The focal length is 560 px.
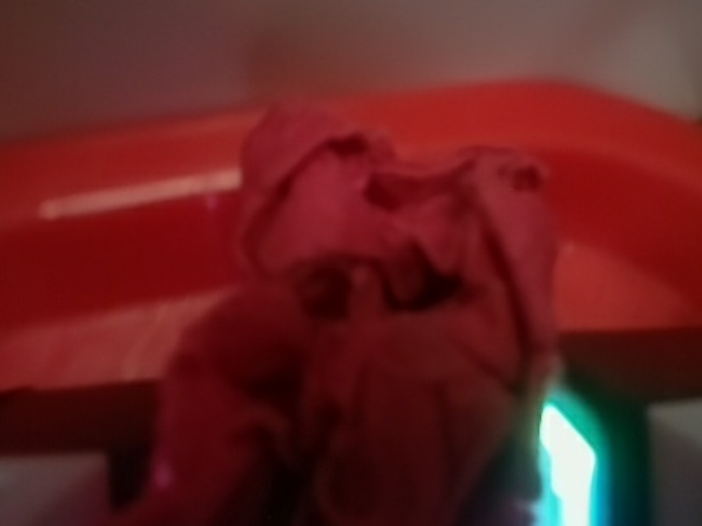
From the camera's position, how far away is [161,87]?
0.060 m

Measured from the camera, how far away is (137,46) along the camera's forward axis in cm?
5.4

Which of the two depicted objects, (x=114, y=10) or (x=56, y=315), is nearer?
(x=114, y=10)

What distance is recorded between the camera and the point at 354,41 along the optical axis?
0.060 meters

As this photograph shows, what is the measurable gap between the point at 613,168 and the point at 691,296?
26 mm

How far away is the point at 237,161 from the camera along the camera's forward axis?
0.064 meters

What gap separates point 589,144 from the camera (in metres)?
0.070

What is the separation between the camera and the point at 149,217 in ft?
0.211

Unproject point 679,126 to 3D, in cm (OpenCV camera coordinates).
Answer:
(4.5, -1.9, 7.3)

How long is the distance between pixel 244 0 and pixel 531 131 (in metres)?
0.039

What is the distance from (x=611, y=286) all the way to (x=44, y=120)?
8.0cm

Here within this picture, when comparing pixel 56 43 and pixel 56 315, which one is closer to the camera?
pixel 56 43

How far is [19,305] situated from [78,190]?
1.9 cm

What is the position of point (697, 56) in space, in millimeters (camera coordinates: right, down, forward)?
(51, -30, 76)

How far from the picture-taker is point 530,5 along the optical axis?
0.060 metres

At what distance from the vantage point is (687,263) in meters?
0.079

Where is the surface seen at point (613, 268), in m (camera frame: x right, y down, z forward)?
(0.040, 0.001, 0.084)

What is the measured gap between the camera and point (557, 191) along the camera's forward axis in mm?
76
